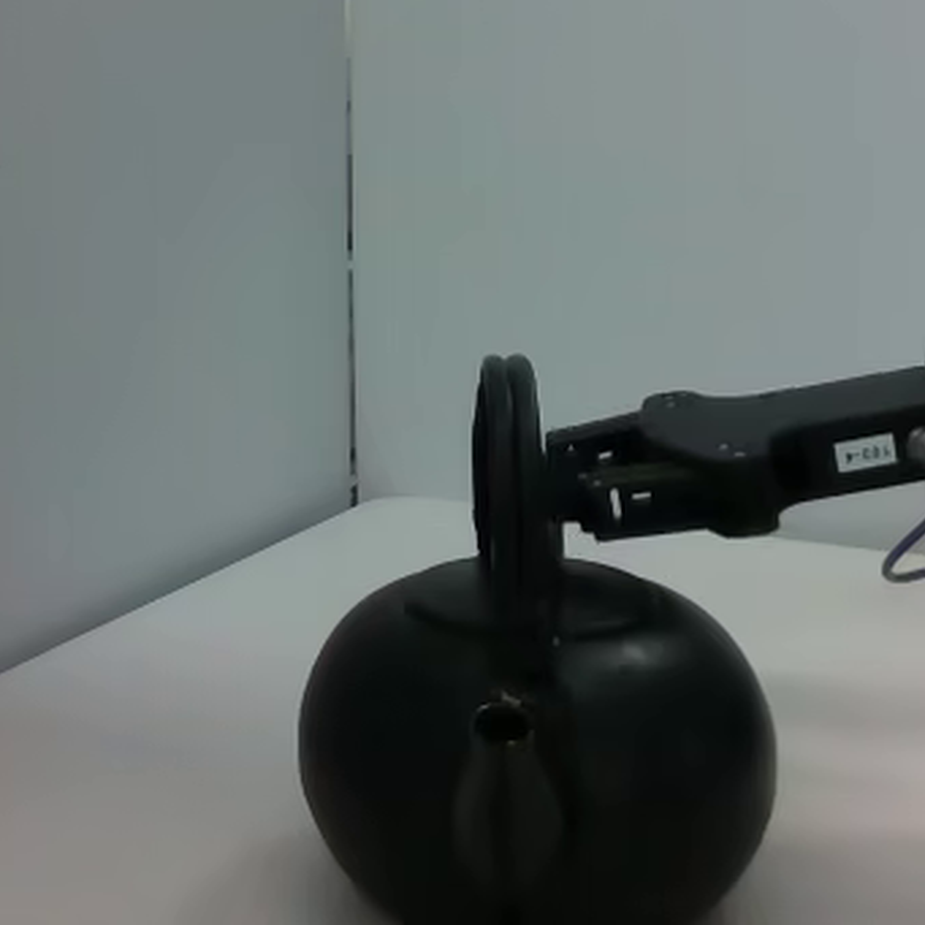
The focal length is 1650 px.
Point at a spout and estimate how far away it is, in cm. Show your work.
Position in the image: (505, 801)
Endpoints: (457, 802), (557, 802)
Apparent span = 557 - 457 = 100 px
Physical span ≈ 2.5 cm
Depth = focal length * physical span / apparent span = 1650 * 2.5 / 100 = 41.2 cm
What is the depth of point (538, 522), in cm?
44.8
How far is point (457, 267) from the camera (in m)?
0.929
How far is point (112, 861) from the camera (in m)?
0.508
